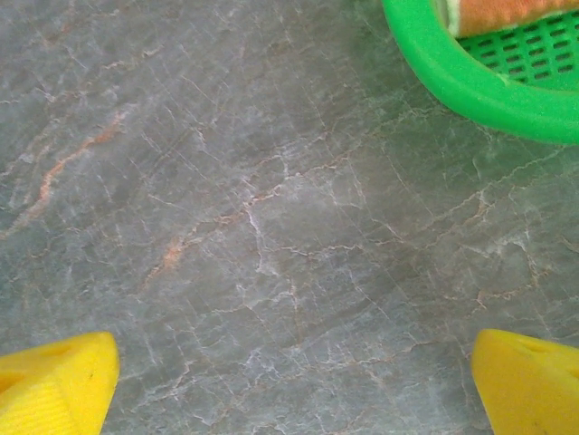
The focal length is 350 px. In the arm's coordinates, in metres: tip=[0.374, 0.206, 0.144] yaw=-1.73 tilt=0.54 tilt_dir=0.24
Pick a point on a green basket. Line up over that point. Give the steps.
Green basket: pixel (511, 81)
Going straight down, the gripper lands at: (341, 281)
Error right in the image ≈ 0.064 m
Error up in the image ≈ 0.078 m
Image right, in the arm's axes = (cos(yaw), sin(yaw)) = (cos(-1.73), sin(-1.73)) = (-0.159, -0.987)
Image up, in the arm's axes = (-sin(yaw), cos(yaw)) = (0.987, -0.159)
Move = error right × image right + error up × image up = 0.064 × (-0.159, -0.987) + 0.078 × (0.987, -0.159) = (0.067, -0.076) m
New position = tip + move = (0.374, 0.206) + (0.067, -0.076) = (0.441, 0.130) m
Length of the move = √(0.067² + (-0.076)²) = 0.101 m
Lined up already (within 0.02 m)? 0.101 ≥ 0.02, so no
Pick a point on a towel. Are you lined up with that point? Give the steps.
Towel: pixel (467, 17)
Going straight down, the gripper lands at: (341, 281)
Error right in the image ≈ 0.068 m
Error up in the image ≈ 0.139 m
Image right, in the arm's axes = (cos(yaw), sin(yaw)) = (cos(-1.73), sin(-1.73)) = (-0.159, -0.987)
Image up, in the arm's axes = (-sin(yaw), cos(yaw)) = (0.987, -0.159)
Move = error right × image right + error up × image up = 0.068 × (-0.159, -0.987) + 0.139 × (0.987, -0.159) = (0.126, -0.089) m
New position = tip + move = (0.374, 0.206) + (0.126, -0.089) = (0.500, 0.117) m
Length of the move = √(0.126² + (-0.089)²) = 0.154 m
Lined up (within 0.02 m)? 0.154 ≥ 0.02, so no
